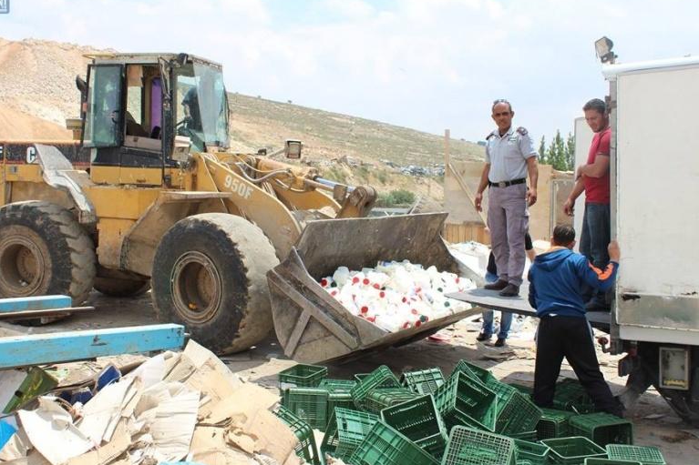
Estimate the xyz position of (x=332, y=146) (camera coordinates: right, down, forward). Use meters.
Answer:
(-1.12, -5.61, 51.36)

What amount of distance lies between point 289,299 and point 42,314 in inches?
78.9

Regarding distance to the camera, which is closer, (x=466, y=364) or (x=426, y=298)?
(x=466, y=364)

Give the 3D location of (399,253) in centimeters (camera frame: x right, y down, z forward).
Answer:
(51, 21, 814)

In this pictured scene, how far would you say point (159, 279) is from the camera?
7.95m

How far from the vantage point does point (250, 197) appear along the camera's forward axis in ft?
26.9

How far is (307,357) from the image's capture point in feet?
22.1

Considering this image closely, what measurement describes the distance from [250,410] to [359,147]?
4944 centimetres

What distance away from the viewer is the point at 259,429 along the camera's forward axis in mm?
4741

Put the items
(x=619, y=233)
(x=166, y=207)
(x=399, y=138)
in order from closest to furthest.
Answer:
(x=619, y=233) < (x=166, y=207) < (x=399, y=138)

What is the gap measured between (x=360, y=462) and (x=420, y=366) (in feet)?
10.3

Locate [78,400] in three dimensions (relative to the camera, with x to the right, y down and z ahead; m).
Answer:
(-1.66, 1.04, 4.89)

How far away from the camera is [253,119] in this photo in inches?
2098

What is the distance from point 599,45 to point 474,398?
2848mm

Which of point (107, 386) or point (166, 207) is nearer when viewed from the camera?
point (107, 386)

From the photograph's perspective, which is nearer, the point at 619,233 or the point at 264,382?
the point at 619,233

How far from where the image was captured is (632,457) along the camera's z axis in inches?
182

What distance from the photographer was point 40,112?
37086 millimetres

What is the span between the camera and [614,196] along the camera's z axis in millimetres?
5548

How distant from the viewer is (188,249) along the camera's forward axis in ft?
25.3

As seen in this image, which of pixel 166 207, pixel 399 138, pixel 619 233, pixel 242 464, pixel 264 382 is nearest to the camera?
pixel 242 464

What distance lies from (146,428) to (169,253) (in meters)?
3.47

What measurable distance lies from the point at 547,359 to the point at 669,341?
2.74 feet
